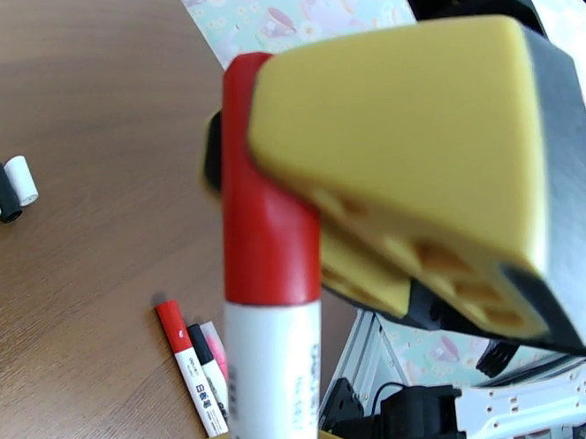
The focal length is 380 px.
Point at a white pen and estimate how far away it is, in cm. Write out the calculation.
Pixel: (272, 392)
Endpoints: (225, 284), (320, 282)
Span in the image = √((320 - 225)² + (284 - 282)²) = 95 px
Physical span ≈ 1.3 cm
Depth = focal length × physical span / span in the image = 380 × 1.3 / 95 = 5.2 cm
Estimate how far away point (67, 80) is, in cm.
25.9
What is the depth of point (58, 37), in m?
0.259
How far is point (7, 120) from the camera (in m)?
0.200
